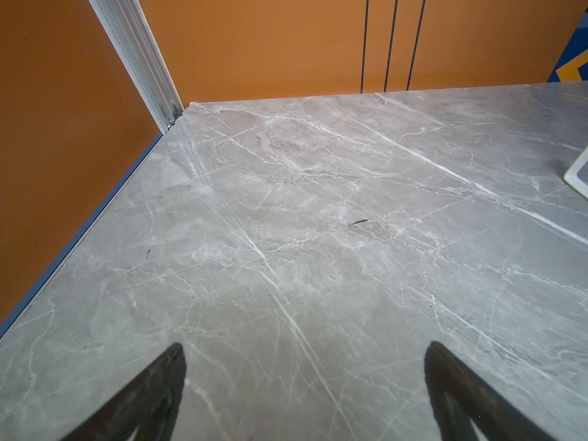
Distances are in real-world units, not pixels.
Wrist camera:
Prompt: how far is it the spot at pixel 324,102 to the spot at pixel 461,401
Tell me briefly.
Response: It comes to 0.373 m.

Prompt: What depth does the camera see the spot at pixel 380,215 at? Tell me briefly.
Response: Looks like 0.222 m.

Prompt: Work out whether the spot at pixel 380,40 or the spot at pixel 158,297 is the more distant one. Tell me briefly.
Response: The spot at pixel 380,40 is deeper.

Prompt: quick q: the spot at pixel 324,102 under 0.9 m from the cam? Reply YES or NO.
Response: YES

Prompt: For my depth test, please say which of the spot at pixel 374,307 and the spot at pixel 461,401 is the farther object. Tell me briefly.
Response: The spot at pixel 374,307 is the more distant one.

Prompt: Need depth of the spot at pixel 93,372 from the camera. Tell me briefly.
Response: Looks like 0.171 m.

